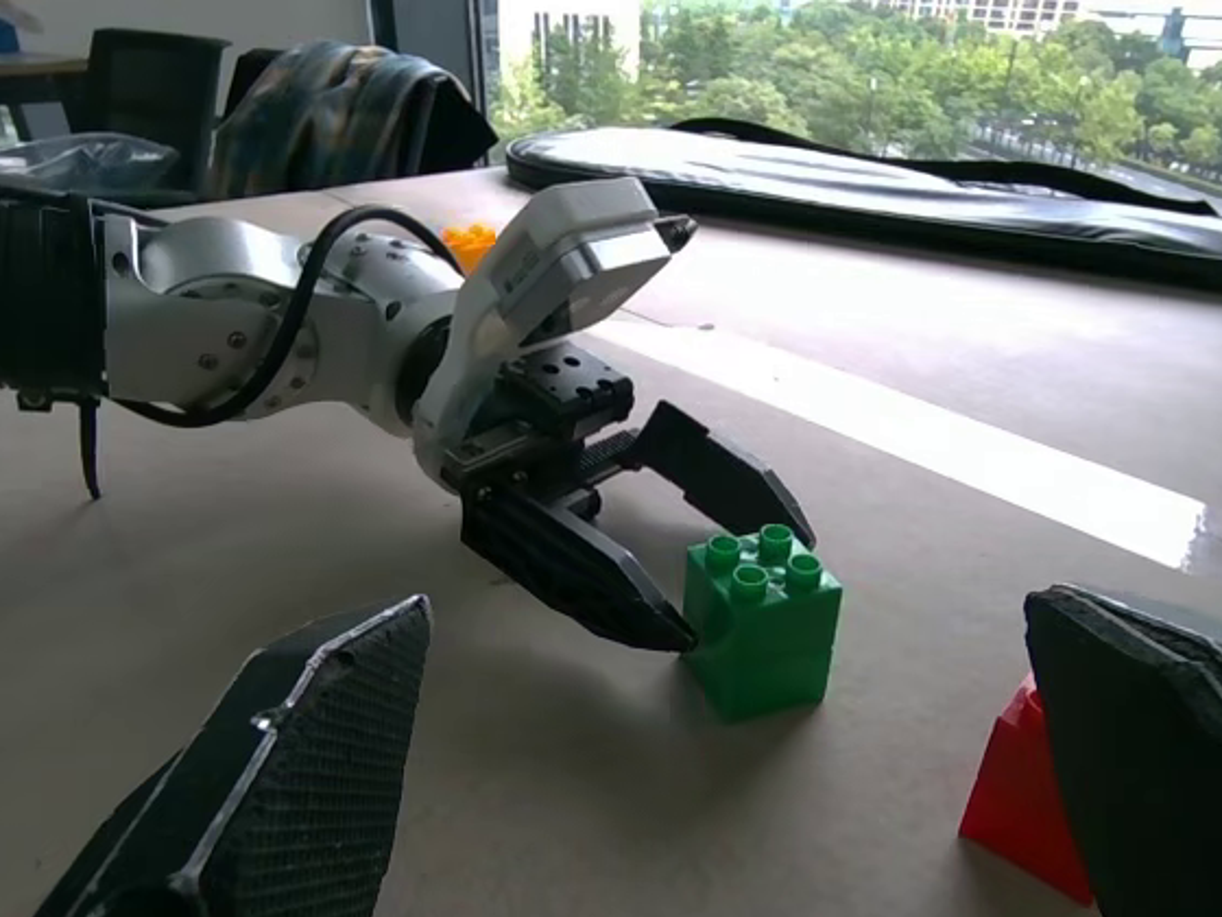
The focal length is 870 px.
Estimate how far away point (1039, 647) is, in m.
0.10
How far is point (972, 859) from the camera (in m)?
0.20
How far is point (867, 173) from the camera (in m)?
0.80
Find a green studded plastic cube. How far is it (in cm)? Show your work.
Position in the image: (760, 594)
Opposite edges: (759, 534), (767, 713)
Span in pixels = sqrt((767 - 759)^2 + (713 - 534)^2) = 179 px
Actual span: about 4.9 cm
Depth = focal length * actual span / span in pixels = 870 * 4.9 / 179 = 23.8 cm
